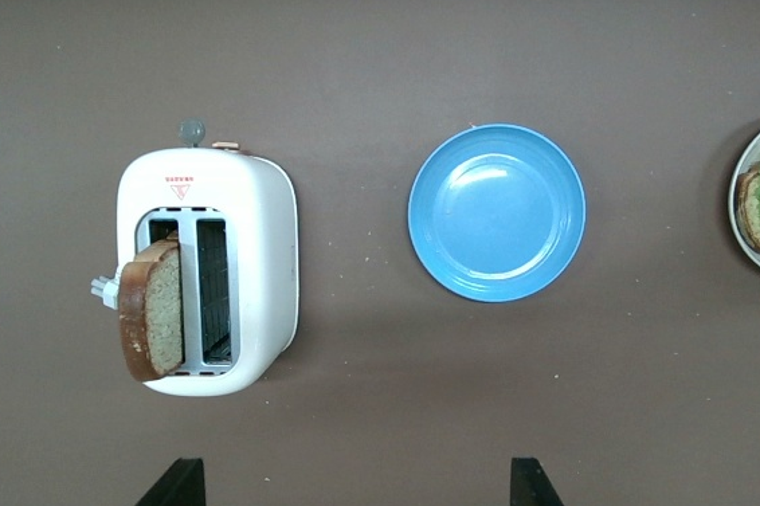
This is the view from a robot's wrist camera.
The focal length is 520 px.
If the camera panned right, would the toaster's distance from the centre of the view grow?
yes
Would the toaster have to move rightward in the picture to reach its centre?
yes
